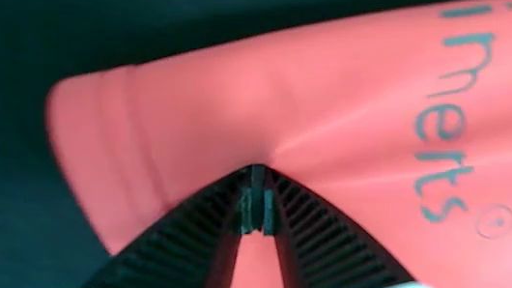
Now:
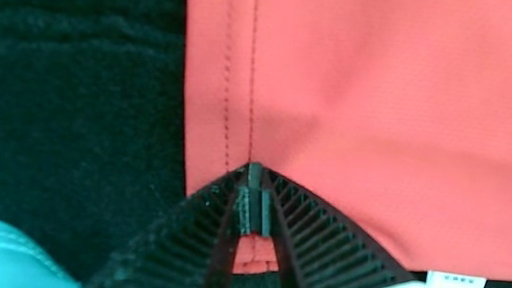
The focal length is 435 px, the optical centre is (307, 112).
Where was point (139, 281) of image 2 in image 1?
on the gripper
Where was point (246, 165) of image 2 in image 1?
moved
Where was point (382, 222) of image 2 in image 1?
out of view
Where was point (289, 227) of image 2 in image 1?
on the gripper
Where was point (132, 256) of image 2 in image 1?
on the gripper
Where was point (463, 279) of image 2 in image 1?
out of view
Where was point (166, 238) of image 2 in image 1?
on the gripper
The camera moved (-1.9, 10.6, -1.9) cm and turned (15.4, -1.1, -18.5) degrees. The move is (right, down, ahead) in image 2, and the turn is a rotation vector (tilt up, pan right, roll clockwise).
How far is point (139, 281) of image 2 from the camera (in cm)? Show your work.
Match in image 1: it moves with the camera, so can't triangulate
Depth ≈ 8.3 cm
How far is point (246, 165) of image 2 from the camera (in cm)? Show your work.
Match in image 1: it moved, so can't triangulate
Depth ≈ 13.2 cm
